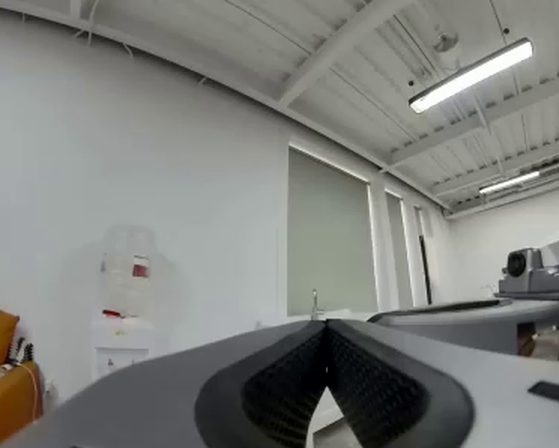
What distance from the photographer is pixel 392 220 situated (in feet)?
10.94

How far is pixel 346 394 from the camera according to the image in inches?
3.37

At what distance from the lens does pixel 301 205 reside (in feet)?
7.51

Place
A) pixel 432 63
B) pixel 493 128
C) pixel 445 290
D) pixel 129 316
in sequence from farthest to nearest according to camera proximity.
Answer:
pixel 445 290 > pixel 493 128 > pixel 432 63 > pixel 129 316

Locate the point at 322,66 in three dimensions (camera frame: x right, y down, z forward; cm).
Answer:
(31.6, -132.1, 162.2)

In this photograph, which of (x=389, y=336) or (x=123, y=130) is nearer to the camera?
(x=389, y=336)

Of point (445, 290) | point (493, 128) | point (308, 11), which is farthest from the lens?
point (445, 290)

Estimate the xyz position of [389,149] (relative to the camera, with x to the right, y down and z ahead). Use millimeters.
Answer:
(1599, -1095, 2940)

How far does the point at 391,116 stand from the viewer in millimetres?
2323

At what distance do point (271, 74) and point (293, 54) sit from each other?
313 mm

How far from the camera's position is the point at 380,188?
10.274 ft

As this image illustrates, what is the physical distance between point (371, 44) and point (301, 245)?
198.6 centimetres

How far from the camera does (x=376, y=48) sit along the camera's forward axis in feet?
5.11

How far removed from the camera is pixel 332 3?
1243 mm

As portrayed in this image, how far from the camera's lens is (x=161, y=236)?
57.95 inches

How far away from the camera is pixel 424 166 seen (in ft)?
10.66

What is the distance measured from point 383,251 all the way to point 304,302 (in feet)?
4.78

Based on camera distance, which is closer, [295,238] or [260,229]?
[260,229]

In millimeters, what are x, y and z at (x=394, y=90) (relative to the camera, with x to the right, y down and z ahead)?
(1187, -1431, 1967)

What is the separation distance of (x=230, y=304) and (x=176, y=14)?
90.90 inches

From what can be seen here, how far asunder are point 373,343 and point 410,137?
3339 millimetres

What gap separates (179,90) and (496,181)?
5230mm
